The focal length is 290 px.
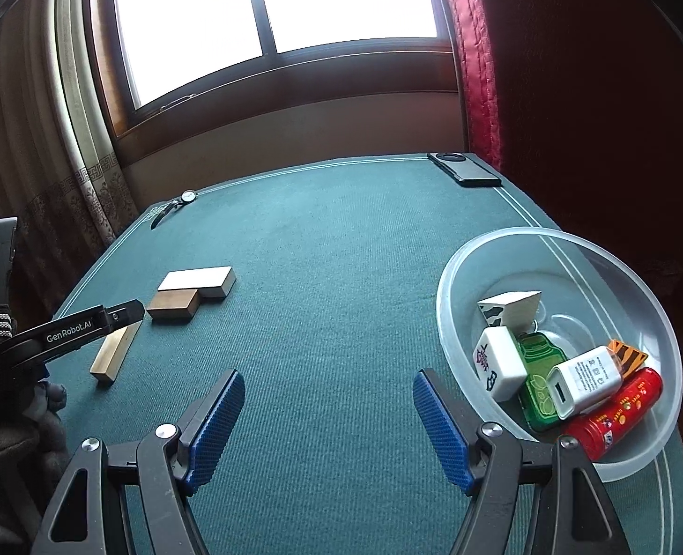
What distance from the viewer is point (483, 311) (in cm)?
20.3

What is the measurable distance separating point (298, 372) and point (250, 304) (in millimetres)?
91

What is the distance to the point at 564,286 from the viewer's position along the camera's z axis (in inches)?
8.48

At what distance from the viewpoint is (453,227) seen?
30.9 cm

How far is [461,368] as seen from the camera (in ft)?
0.456

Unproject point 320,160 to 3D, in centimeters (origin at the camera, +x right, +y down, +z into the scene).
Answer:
(-5.2, -30.6, 70.9)

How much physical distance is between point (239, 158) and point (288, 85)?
0.241 m

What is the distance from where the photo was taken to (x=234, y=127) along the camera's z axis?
66.0 centimetres

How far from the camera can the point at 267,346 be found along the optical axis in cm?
21.3

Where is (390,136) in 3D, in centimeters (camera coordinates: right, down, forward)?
(12.5, -35.9, 66.2)

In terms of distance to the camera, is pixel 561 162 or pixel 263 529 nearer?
pixel 263 529

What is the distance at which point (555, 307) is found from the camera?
0.199 meters

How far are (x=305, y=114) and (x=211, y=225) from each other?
0.422 m

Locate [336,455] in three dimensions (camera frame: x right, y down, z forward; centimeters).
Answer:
(-0.2, 10.2, 14.3)

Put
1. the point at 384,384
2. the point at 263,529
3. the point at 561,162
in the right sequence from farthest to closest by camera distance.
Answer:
the point at 561,162 → the point at 384,384 → the point at 263,529

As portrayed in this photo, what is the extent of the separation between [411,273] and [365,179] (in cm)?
24.6

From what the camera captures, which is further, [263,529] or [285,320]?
[285,320]

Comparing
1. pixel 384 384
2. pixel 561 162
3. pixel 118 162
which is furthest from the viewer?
pixel 118 162

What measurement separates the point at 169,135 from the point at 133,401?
78.5cm

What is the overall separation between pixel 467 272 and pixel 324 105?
610 mm

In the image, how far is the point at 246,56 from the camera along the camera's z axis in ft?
2.045

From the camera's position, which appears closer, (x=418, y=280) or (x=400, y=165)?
(x=418, y=280)

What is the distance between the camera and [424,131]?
64.7 centimetres
